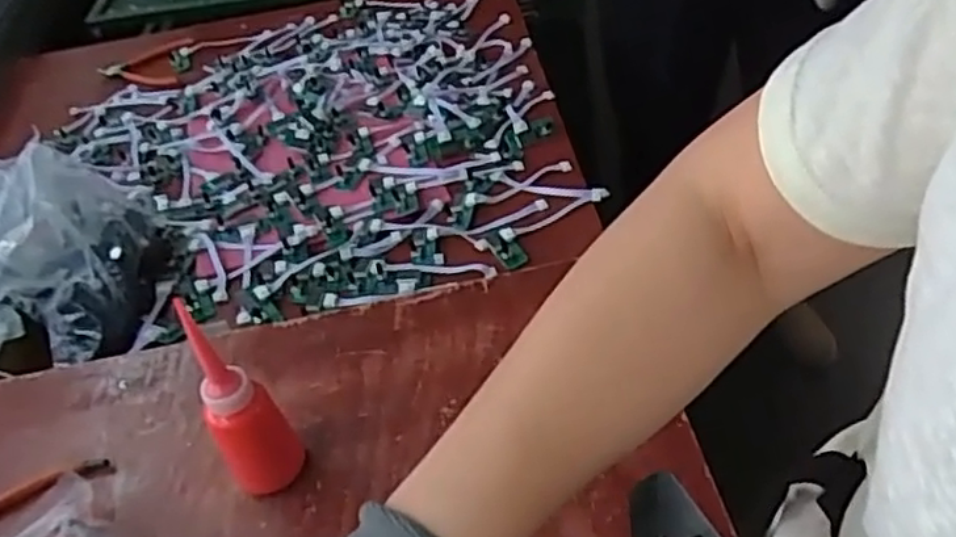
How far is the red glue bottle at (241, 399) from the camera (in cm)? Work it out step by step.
Endpoints: (178, 297), (285, 490)
Physical size ≈ 14.5 cm
Apparent size = √((285 − 178)² + (490 − 297)²) = 221 px
Focal length ≈ 820 px
Depth = focal length × physical size / apparent size = 820 × 14.5 / 221 = 53.8 cm
